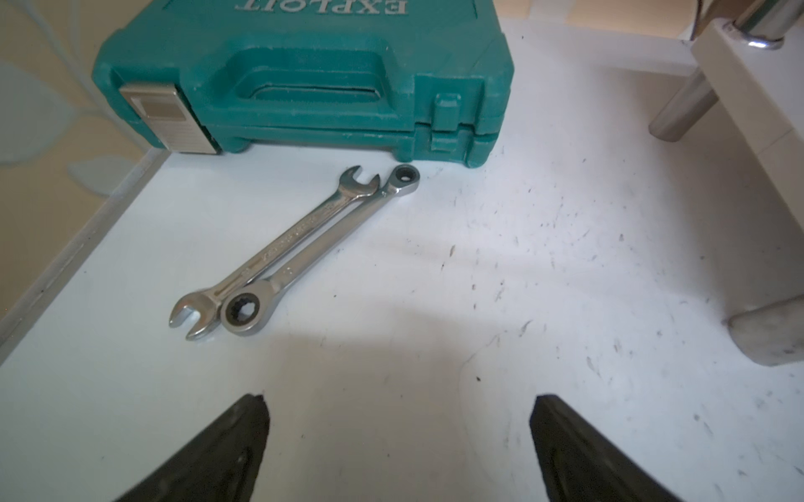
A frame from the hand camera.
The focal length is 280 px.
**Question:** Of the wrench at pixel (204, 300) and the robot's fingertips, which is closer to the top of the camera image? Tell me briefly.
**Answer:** The wrench at pixel (204, 300) is closer to the top edge than the robot's fingertips.

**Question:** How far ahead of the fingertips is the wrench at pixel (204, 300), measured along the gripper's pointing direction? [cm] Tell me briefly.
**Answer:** Around 5.5 cm forward.

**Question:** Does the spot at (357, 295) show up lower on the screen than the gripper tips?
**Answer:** No.

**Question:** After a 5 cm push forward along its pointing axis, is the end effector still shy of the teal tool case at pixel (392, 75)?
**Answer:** Yes

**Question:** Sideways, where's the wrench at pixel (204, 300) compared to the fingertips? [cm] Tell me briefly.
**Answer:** Close to 10.0 cm to the left.

